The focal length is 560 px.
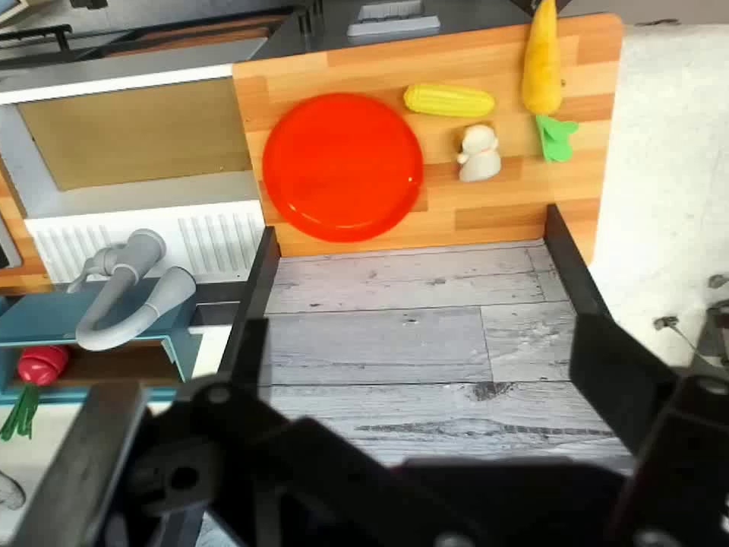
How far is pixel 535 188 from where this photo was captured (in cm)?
64.7

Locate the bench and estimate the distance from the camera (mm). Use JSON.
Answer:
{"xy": [512, 212], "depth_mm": 662}

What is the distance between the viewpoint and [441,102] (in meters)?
0.579

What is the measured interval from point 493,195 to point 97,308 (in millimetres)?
477

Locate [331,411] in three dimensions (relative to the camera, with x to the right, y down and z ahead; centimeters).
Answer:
(-2.9, 12.1, 48.7)

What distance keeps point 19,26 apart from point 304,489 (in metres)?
1.301

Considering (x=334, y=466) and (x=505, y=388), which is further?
(x=505, y=388)

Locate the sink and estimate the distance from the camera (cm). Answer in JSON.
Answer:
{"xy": [147, 192], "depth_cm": 73.0}

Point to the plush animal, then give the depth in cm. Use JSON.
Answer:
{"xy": [481, 155], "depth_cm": 60.5}

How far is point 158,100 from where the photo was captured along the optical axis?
70.3cm

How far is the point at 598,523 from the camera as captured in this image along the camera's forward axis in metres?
0.085

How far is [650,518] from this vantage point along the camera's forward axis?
76 millimetres

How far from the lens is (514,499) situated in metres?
0.090

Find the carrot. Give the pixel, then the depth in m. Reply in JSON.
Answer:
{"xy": [540, 67], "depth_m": 0.550}

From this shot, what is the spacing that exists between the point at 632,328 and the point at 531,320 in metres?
1.033

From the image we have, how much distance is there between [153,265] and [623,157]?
3.202 ft

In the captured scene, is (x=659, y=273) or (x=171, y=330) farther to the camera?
(x=659, y=273)

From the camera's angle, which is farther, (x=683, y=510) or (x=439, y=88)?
(x=439, y=88)

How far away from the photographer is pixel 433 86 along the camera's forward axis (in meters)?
0.579

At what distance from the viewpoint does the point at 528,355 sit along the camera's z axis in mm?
511

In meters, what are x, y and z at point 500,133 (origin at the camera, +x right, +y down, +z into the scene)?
(0.147, -0.153, 0.618)

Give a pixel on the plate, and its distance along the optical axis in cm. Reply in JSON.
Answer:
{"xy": [342, 166], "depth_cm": 65.0}
